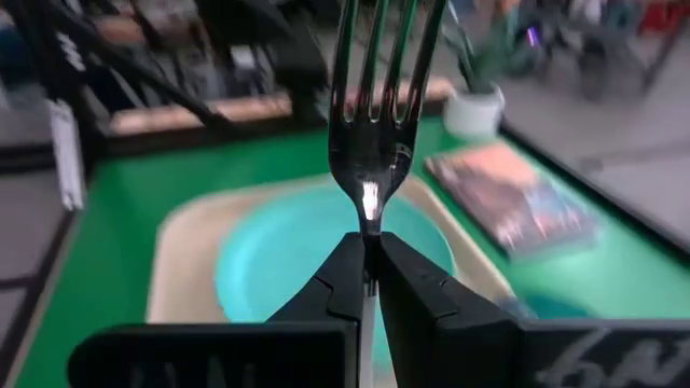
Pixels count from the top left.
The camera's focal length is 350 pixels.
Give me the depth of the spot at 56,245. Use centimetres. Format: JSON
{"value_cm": 42.2}
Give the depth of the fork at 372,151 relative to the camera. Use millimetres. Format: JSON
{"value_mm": 107}
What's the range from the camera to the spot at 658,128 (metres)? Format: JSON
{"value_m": 2.453}
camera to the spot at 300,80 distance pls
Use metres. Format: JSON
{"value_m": 0.596}
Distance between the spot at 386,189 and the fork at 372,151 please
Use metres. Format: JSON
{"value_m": 0.012}
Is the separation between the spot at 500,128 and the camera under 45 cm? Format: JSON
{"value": false}
